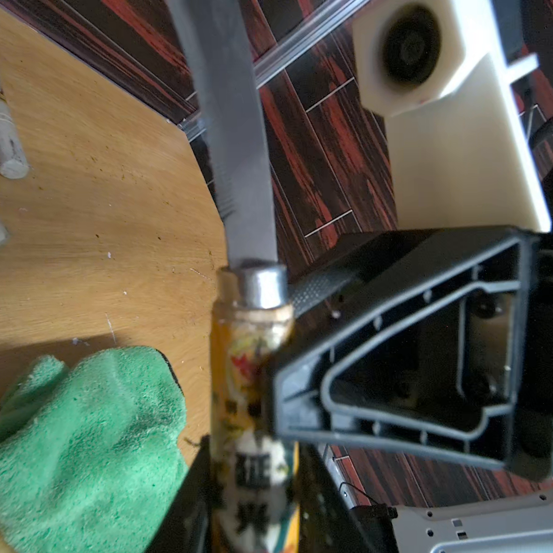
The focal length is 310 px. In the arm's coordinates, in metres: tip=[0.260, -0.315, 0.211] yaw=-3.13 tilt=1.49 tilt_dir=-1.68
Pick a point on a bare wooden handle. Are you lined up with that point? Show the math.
Bare wooden handle: at (9, 158)
Spot straight below the gripper: (252, 455)
Error right in the image ≈ -0.137 m
Error up in the image ≈ 0.236 m
Image right, in the arm's axes = (cos(yaw), sin(yaw)) = (cos(-3.13), sin(-3.13)) = (-1.000, -0.012)
Image up, in the arm's axes = (-sin(yaw), cos(yaw)) = (0.012, -1.000)
Move = error right × image right + error up × image up = -0.137 × (-1.000, -0.012) + 0.236 × (0.012, -1.000) = (0.140, -0.234) m
New position = tip + move = (0.260, -0.315) + (0.140, -0.234) = (0.400, -0.549) m
Distance to move = √(0.140² + (-0.234)²) = 0.273 m
Lined up (within 0.02 m)? 0.273 ≥ 0.02, so no
